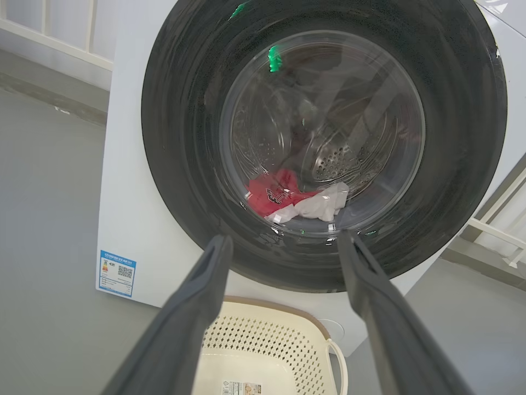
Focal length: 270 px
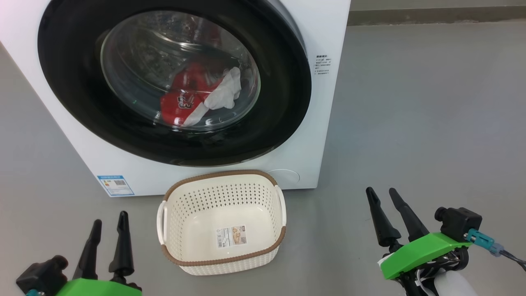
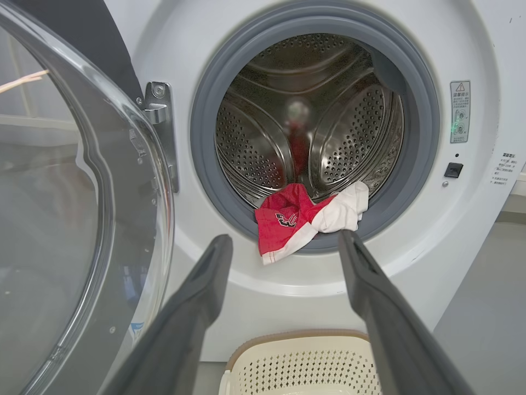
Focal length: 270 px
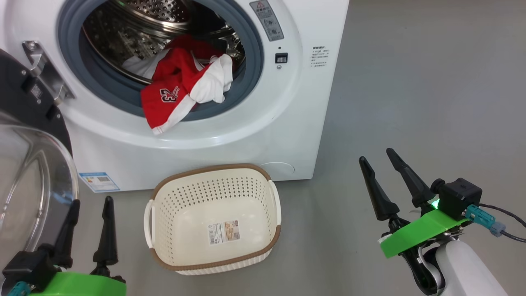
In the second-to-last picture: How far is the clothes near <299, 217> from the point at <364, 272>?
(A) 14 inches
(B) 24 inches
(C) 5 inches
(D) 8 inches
A
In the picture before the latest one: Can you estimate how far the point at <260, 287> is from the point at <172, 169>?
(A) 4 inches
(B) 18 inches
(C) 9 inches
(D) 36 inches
C
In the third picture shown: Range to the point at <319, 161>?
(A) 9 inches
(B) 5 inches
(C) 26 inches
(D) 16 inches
C
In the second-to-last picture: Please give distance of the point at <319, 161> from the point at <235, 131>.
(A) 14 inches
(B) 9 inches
B
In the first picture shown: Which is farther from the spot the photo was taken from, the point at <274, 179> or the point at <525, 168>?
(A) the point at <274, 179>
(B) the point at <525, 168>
B
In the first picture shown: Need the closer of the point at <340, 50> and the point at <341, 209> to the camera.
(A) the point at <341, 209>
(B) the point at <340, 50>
B
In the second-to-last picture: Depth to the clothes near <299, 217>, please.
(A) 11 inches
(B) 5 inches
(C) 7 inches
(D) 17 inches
D
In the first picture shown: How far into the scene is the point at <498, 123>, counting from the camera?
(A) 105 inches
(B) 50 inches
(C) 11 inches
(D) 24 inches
C
